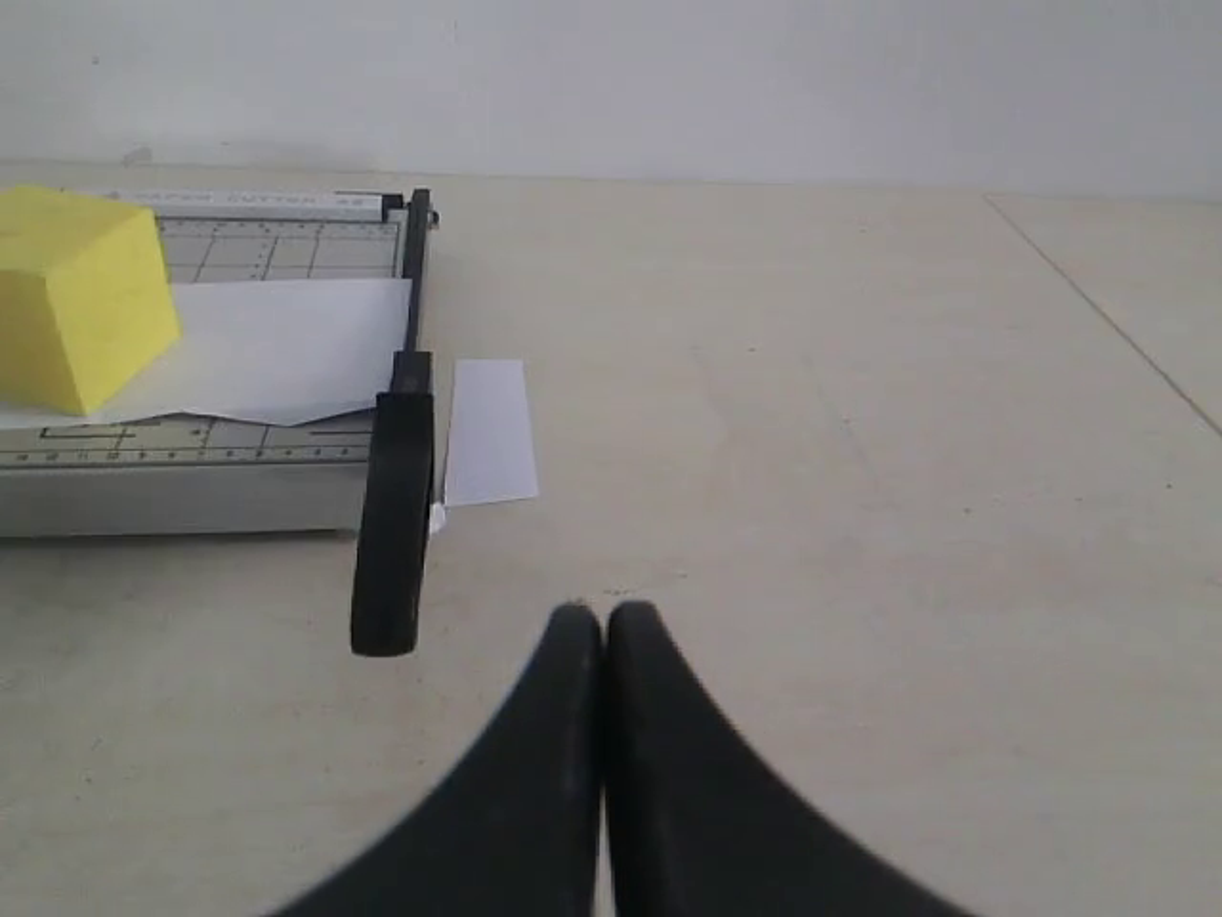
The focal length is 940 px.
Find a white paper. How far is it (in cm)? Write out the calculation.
Pixel: (489, 459)
Endpoints: (449, 433), (531, 433)
Apparent size = 531 - 449 = 82 px
True size ≈ 3.7 cm
Distance from the camera = focal length × true size / apparent size = 940 × 3.7 / 82 = 42.4 cm
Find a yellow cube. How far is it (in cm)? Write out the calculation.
Pixel: (86, 304)
Endpoints: (89, 197), (89, 411)
Apparent size = 411 - 197 = 214 px
True size ≈ 8.4 cm
Distance from the camera = focal length × true size / apparent size = 940 × 8.4 / 214 = 36.9 cm
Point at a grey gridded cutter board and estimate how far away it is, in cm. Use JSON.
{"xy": [167, 476], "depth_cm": 34.1}
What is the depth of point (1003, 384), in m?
0.49
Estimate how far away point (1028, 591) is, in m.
0.37
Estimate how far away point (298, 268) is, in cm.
46.2
